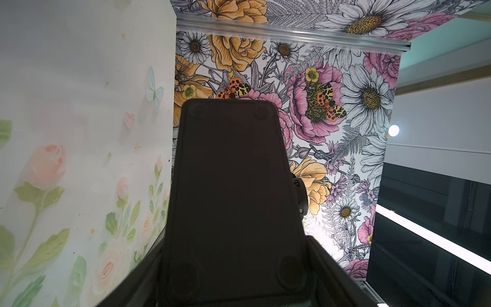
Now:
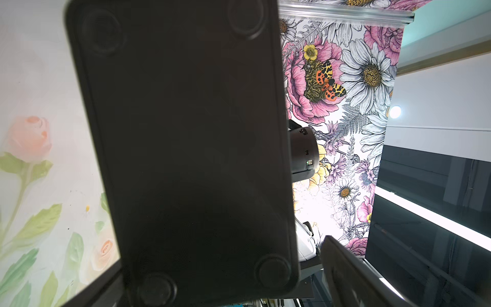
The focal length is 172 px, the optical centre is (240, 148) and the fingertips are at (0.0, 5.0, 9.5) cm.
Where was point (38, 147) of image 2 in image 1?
[53, 174]
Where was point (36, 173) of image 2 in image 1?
[49, 200]
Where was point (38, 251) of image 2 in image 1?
[44, 277]
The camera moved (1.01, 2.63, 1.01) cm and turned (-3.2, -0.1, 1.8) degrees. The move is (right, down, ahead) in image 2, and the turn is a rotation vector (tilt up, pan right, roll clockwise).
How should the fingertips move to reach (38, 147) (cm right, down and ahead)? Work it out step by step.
Match in image 1: (53, 174)
Lens distortion: small, but non-square pixels can throw off triangulation
Depth by eye ~ 19.9 cm
Right of the camera = (x - centre x) * depth / focal length = (38 - 240) * 19.9 / 172 = -23.4 cm
Down from the camera = (y - centre y) * depth / focal length = (147 - 148) * 19.9 / 172 = -0.1 cm
Offset = (right, down, depth) - fingertips = (-23.4, -0.1, 19.9) - (0.0, 5.0, 9.5) = (-23.4, -5.1, 10.4) cm
Between the fingers? no
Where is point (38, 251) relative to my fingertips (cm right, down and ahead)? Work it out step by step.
Match in image 1: (44, 277)
Lens distortion: small
Corrected for the turn = (44, 277) rotated by (3.2, 0.1, -1.8) degrees = (56, 268)
Shift in x = 56 - 38 = 18 px
Pixels from centre = 56 - 240 = -184 px
Depth = (focal length * move right - pixels from centre * move ahead) / shift = (172 * 1.01 - (-184) * 1.01) / 18 = (173.72 - (-185.84)) / 18 = 359.56 / 18 = 20.0 cm
Right of the camera ~ -23.5 cm
Down from the camera ~ 11.2 cm
Offset = (right, down, depth) - fingertips = (-23.5, 11.2, 20.0) - (0.0, 5.0, 9.5) = (-23.5, 6.2, 10.5) cm
Between the fingers? no
